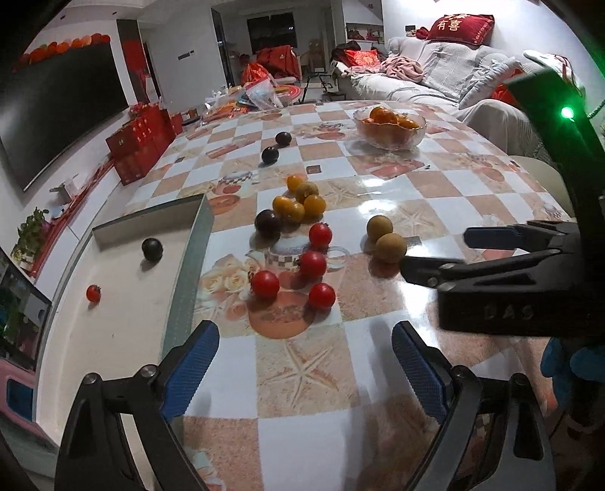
Question: If this photo were printed on clear film and viewed from the back, would the tomato at <322, 297> be on the left or right of the dark fruit at <152, 247>?
Options: left | right
Answer: left

Question: Splitting the picture with one vertical line so the dark fruit at <152, 247> and the tomato at <322, 297> land on different sides, which side gets the tomato at <322, 297>: right or left?
Options: right | left
Answer: right

